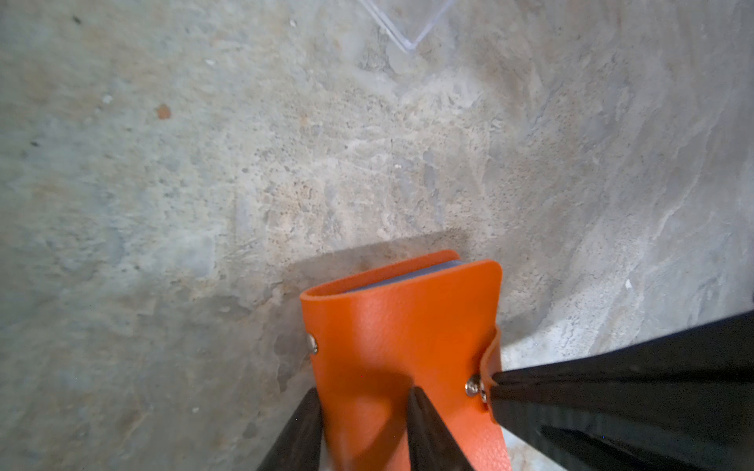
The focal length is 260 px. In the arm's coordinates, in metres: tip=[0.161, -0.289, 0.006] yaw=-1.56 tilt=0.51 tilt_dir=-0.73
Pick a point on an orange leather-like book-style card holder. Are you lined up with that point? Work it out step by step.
Orange leather-like book-style card holder: pixel (399, 334)
Spot straight below the gripper: (361, 403)
Gap right in the image ≈ 0.009 m
Gap up in the image ≈ 0.026 m
Image right, in the arm's axes = (cos(yaw), sin(yaw)) = (cos(-1.56), sin(-1.56)) = (0.011, -1.000)
Image up, in the arm's axes = (-sin(yaw), cos(yaw)) = (1.000, 0.011)
Move = gap right × image right + gap up × image up = 0.009 × (0.011, -1.000) + 0.026 × (1.000, 0.011) = (0.026, -0.009) m
Goal = tip + move = (0.161, -0.289) + (0.026, -0.009) = (0.187, -0.298) m
Length of the move = √(0.026² + (-0.009)²) = 0.028 m
Lined up (within 0.02 m)? 0.028 ≥ 0.02, so no
